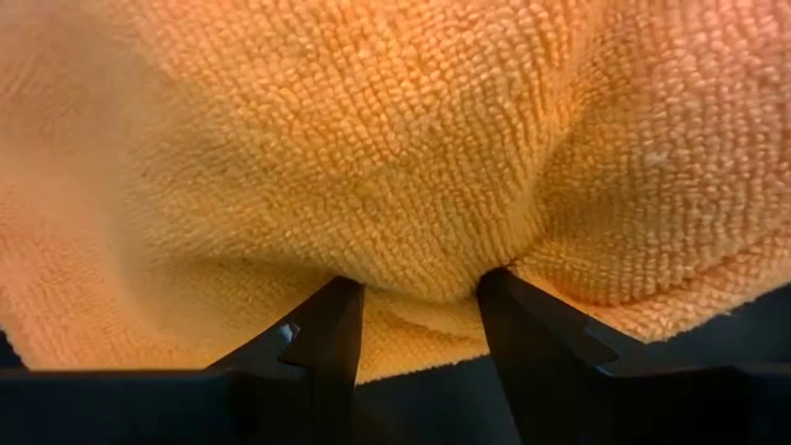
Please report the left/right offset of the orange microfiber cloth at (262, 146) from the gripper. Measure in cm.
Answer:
left: 3.6
